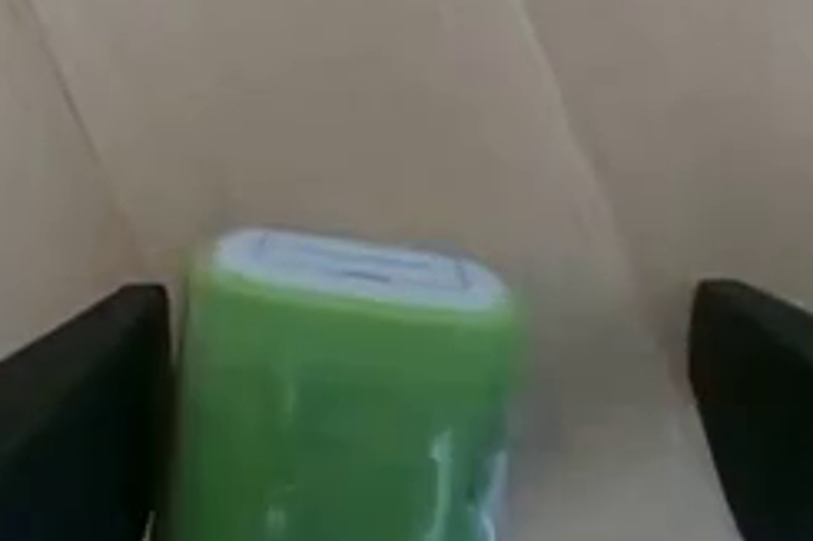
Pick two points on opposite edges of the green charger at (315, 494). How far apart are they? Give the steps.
True size ≈ 2.7 cm
Opposite edges: (171, 476), (497, 518)
Size in pixels = √((497 - 171)² + (518 - 476)²) = 329 px
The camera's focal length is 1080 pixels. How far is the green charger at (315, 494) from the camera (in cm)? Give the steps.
Distance from the camera = focal length · true size / size in pixels = 1080 · 2.7 / 329 = 8.9 cm
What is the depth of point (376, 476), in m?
0.09
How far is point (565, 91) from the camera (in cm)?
10.7
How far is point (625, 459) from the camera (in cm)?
11.0
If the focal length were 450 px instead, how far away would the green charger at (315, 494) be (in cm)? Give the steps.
Distance from the camera = focal length · true size / size in pixels = 450 · 2.7 / 329 = 3.7 cm
